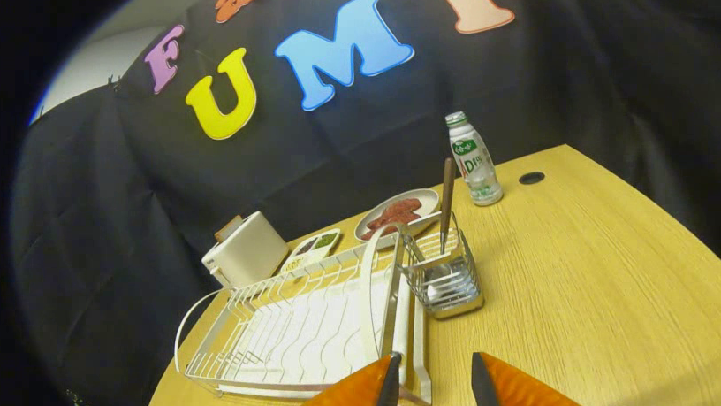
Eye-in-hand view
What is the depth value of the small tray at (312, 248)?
74.4 cm.

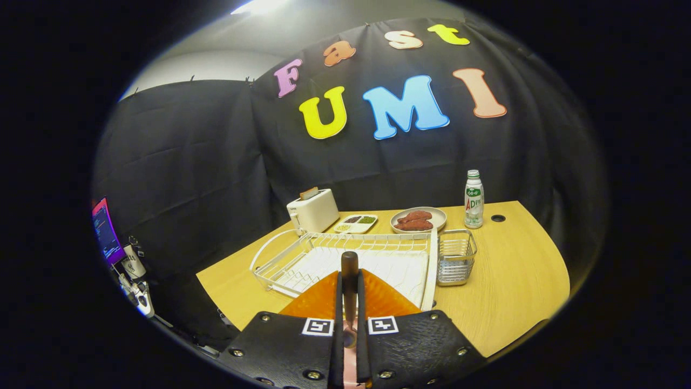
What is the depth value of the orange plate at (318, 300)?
9.3 cm.

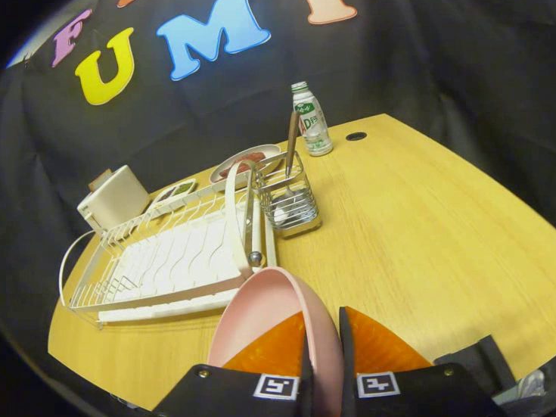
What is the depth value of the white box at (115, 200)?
61.9 cm.

